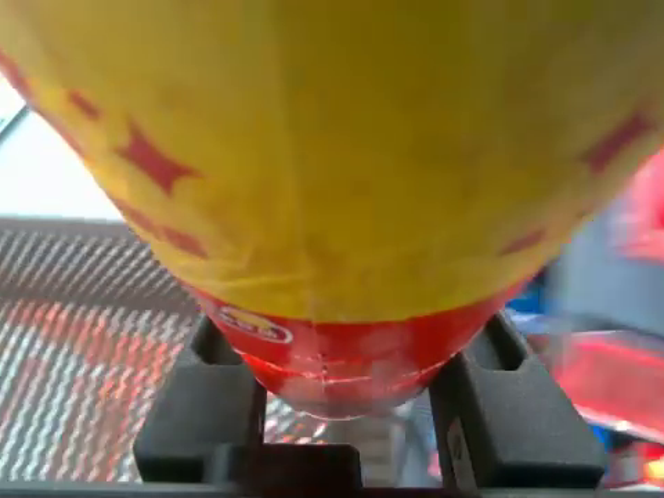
The spot at pixel (17, 419) has a depth from the camera of 28.4cm.
The depth of the spot at pixel (86, 440) is 27.7cm.
The range from the camera to the spot at pixel (587, 302) is 18.8cm.
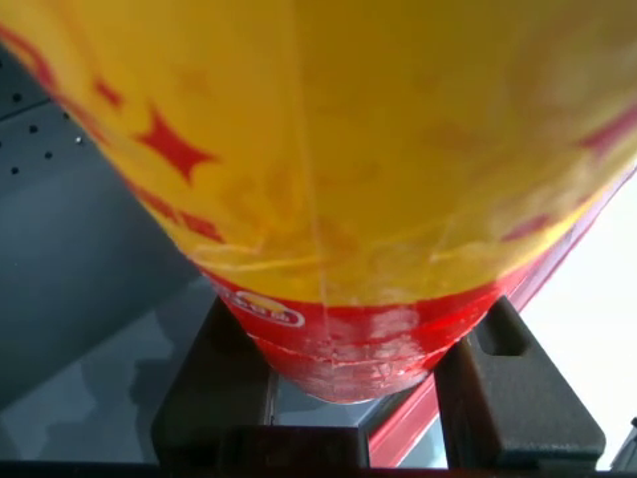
The spot at pixel (396, 428) has a depth from the camera of 23.9cm.
The depth of the spot at pixel (392, 369) is 7.9cm.
The range from the camera to the spot at pixel (81, 311) is 25.6cm.
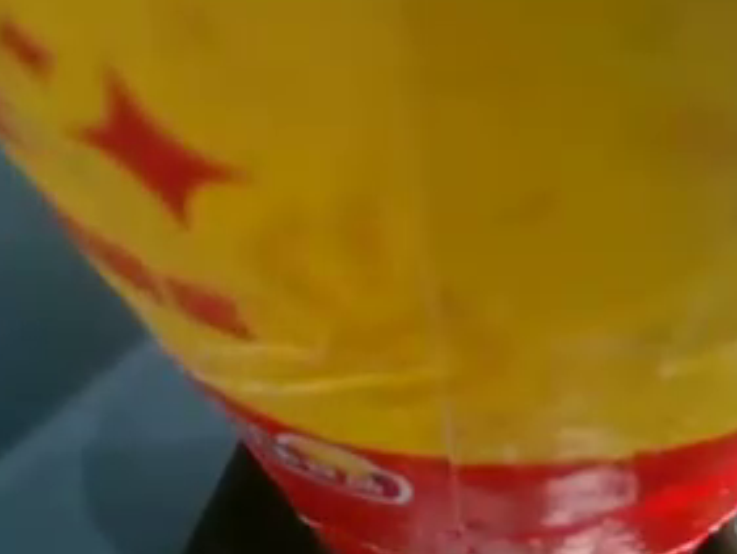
The spot at pixel (150, 484) has a depth from the camera of 25.6cm.
The depth of the spot at pixel (177, 502) is 25.3cm.
The range from the camera to the spot at pixel (98, 355) is 28.4cm.
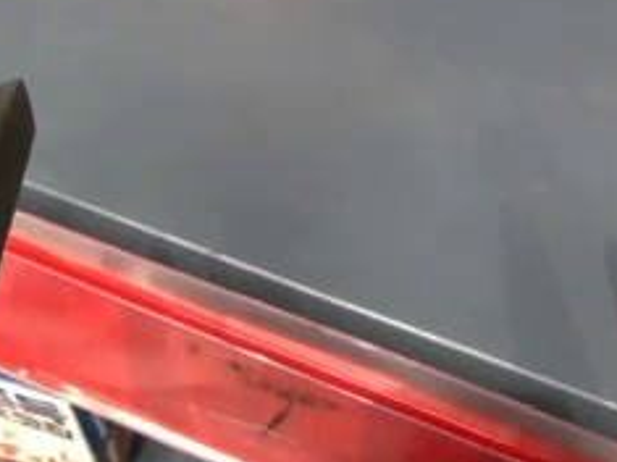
The spot at pixel (353, 38) has a depth from the camera of 21.9cm.
The depth of the spot at pixel (140, 53) is 21.3cm.
The range from the camera to the spot at pixel (505, 174) is 19.8cm.
